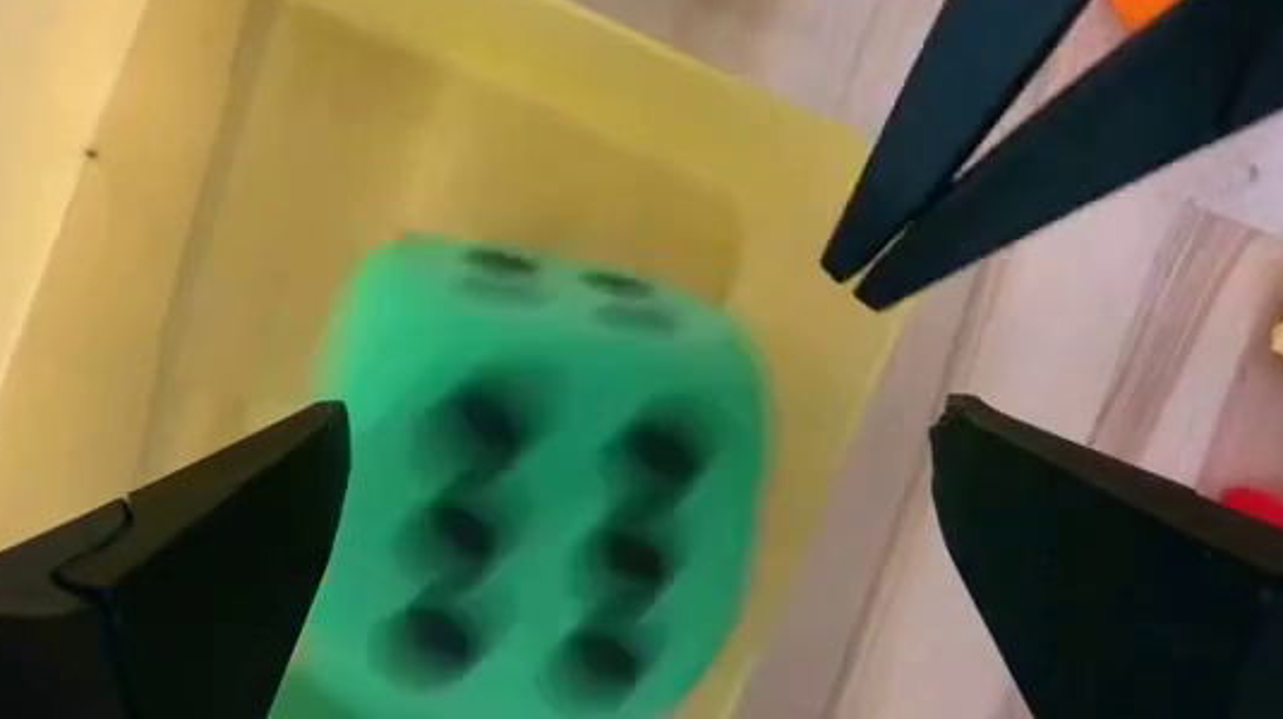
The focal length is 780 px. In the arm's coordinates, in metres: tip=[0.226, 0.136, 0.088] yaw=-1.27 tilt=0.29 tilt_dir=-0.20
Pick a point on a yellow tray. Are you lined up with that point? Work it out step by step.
Yellow tray: pixel (77, 216)
Where the gripper would land: (608, 396)
Gap right in the image ≈ -0.117 m
Gap up in the image ≈ 0.031 m
Image right, in the arm's axes = (cos(yaw), sin(yaw)) = (cos(-1.27), sin(-1.27)) = (0.296, -0.955)
Image up, in the arm's axes = (-sin(yaw), cos(yaw)) = (0.955, 0.296)
Move = gap right × image right + gap up × image up = -0.117 × (0.296, -0.955) + 0.031 × (0.955, 0.296) = (-0.005, 0.121) m
Target = tip + move = (0.226, 0.136) + (-0.005, 0.121) = (0.221, 0.257) m
Distance to move = √((-0.005)² + 0.121²) = 0.121 m
Lined up (within 0.02 m)? 0.121 ≥ 0.02, so no
